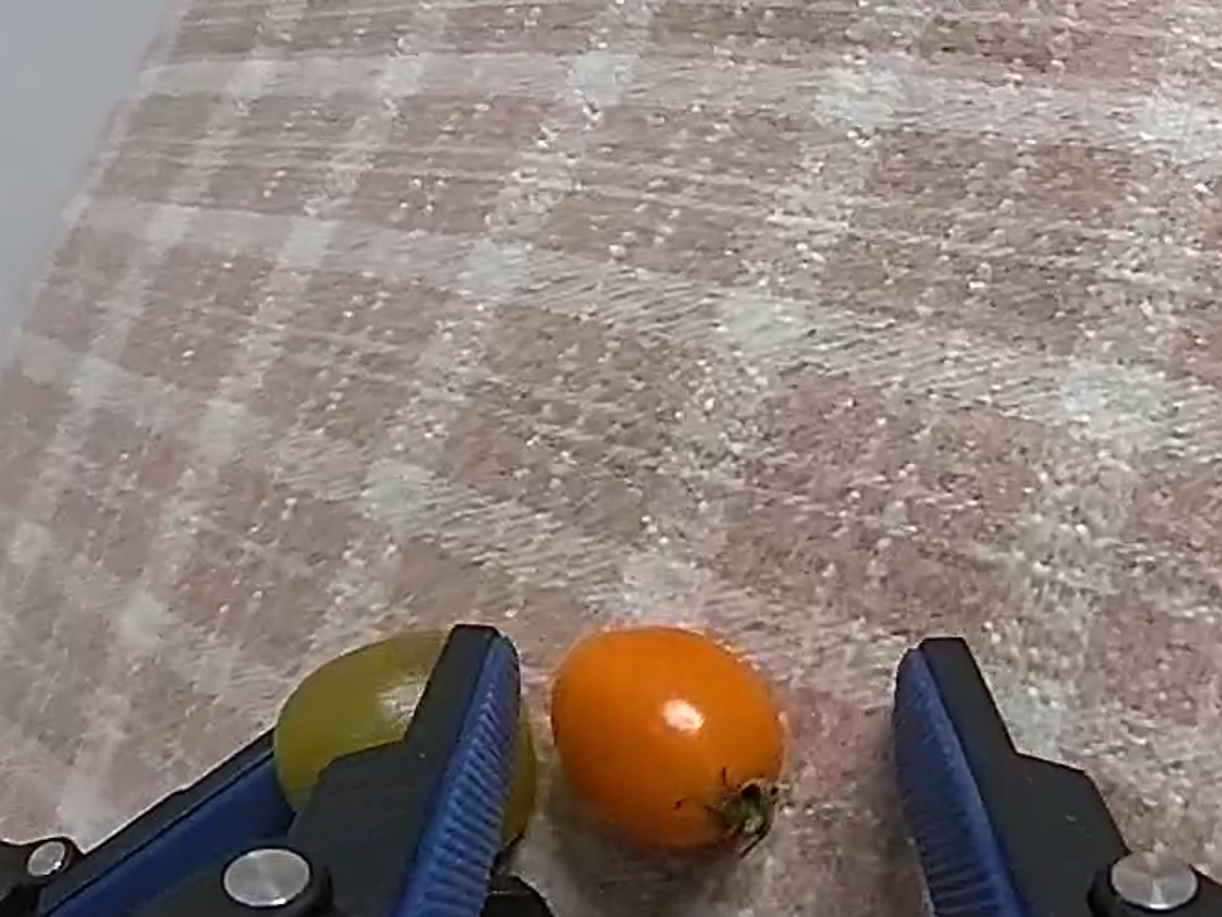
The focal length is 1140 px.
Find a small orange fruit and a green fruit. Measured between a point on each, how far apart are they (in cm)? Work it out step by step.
Small orange fruit: pixel (670, 739), depth ≈ 12.0 cm
Green fruit: pixel (365, 696), depth ≈ 12.9 cm
Offset in the image plane ≈ 3.7 cm
Depth offset = 12.9 - 12.0 = 0.9 cm
Distance = √(offset in the image plane² + depth offset²) = √(3.7² + 0.9²) = 3.8 cm
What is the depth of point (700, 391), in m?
0.156
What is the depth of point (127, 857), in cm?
12.9
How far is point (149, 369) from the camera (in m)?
0.215
